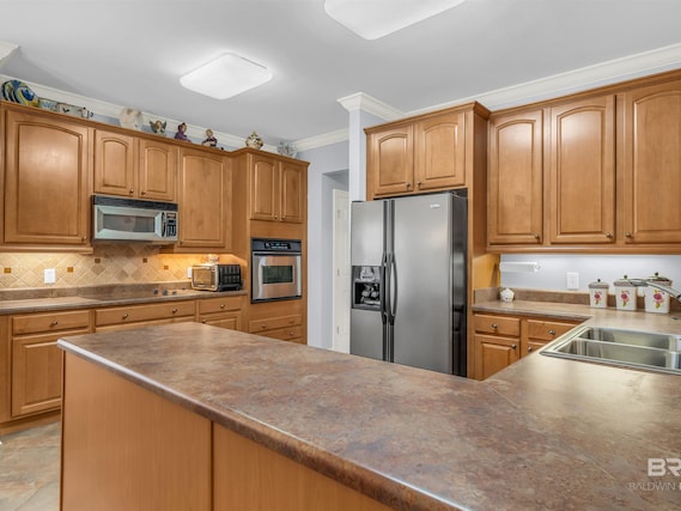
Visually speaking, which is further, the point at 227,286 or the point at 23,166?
the point at 227,286

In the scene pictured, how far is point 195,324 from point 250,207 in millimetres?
2567

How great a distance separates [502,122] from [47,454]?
158 inches

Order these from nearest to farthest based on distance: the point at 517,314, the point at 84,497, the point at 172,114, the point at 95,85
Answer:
1. the point at 84,497
2. the point at 517,314
3. the point at 95,85
4. the point at 172,114

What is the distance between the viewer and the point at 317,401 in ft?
2.95

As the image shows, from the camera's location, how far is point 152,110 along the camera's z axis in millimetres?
3955

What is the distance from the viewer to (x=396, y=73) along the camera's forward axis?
316 centimetres

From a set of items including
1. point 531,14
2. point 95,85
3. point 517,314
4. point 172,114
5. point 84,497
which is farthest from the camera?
point 172,114

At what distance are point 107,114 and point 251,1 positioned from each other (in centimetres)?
227

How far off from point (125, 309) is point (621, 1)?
401cm

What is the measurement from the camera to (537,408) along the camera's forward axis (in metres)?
0.88

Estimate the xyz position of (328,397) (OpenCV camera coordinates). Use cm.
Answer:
(-3, 33, 92)

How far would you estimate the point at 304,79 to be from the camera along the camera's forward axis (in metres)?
3.26

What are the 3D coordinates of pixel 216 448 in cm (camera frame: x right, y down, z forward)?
(-29, 45, 94)

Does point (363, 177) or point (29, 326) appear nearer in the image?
point (29, 326)

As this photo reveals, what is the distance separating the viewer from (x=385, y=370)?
115 cm

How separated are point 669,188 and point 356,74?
2.31 metres

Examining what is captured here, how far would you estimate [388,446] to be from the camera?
0.69 m

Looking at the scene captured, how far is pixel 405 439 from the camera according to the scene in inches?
28.2

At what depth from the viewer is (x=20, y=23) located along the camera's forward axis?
2.50 meters

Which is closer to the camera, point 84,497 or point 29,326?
point 84,497

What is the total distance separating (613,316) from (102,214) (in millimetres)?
3886

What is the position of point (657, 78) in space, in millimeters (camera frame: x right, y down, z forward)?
(2049, -1145, 2572)
